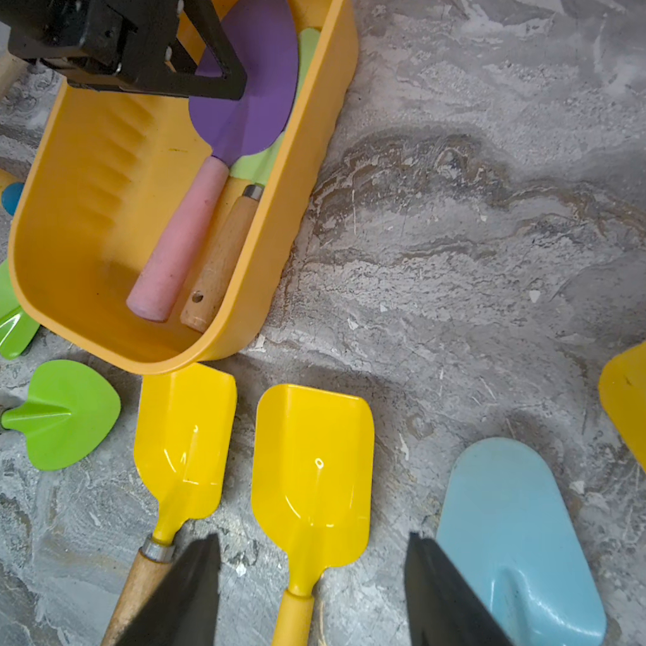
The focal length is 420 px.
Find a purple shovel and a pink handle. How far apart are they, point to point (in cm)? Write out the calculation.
Purple shovel: pixel (241, 125), depth ≈ 27.5 cm
Pink handle: pixel (160, 280), depth ≈ 25.8 cm
Gap across the image ≈ 10.6 cm
Depth gap = 27.5 - 25.8 = 1.7 cm
Total distance = √(gap across the image² + depth gap²) = √(10.6² + 1.7²) = 10.7 cm
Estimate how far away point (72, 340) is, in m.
0.229
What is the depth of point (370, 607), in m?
0.223
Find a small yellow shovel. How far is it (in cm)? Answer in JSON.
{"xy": [186, 407], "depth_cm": 26.3}
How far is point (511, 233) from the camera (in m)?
0.226
